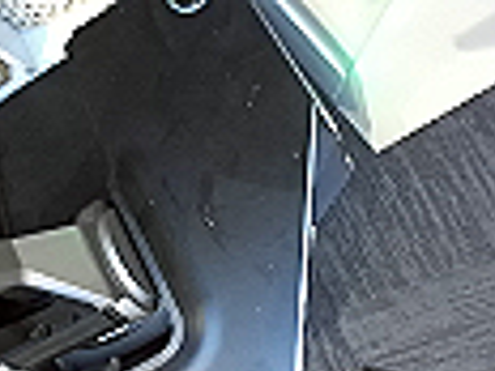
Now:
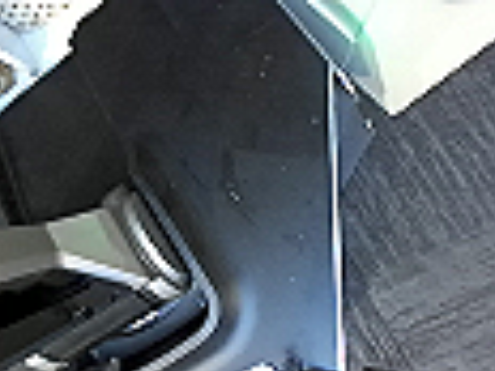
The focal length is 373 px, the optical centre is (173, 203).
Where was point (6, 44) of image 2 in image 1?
[3, 41]
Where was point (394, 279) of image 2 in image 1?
[364, 310]
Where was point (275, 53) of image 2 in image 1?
[263, 84]
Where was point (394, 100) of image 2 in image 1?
[378, 137]
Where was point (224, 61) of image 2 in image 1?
[213, 86]
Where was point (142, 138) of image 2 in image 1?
[127, 153]
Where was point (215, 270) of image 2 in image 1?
[183, 293]
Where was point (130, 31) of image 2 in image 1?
[125, 46]
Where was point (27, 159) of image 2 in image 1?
[12, 160]
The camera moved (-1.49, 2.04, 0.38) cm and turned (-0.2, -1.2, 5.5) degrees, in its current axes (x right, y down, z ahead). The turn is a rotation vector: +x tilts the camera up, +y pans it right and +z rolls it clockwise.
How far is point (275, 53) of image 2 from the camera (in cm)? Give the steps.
Match in image 1: (263, 84)
Lens distortion: small
Corrected for the turn = (263, 84) rotated by (0.2, 1.2, -5.5) degrees = (259, 73)
Disparity in y = 73 − 53 = 20 px
Pixels from centre = 73 − 203 = -130 px
Depth = (focal length × move down − pixels from centre × move ahead) / disparity = (373 × 2.04 − (-130) × 0.38) / 20 = (760.92 − (-49.4)) / 20 = 810.32 / 20 = 40.5 cm
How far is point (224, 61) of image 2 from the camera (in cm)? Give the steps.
Match in image 1: (213, 86)
Lens distortion: small
Corrected for the turn = (213, 86) rotated by (0.2, 1.2, -5.5) degrees = (209, 81)
Disparity in y = 81 − 61 = 20 px
Pixels from centre = 81 − 203 = -122 px
Depth = (focal length × move down − pixels from centre × move ahead) / disparity = (373 × 2.04 − (-122) × 0.38) / 20 = (760.92 − (-46.36)) / 20 = 807.28 / 20 = 40.4 cm
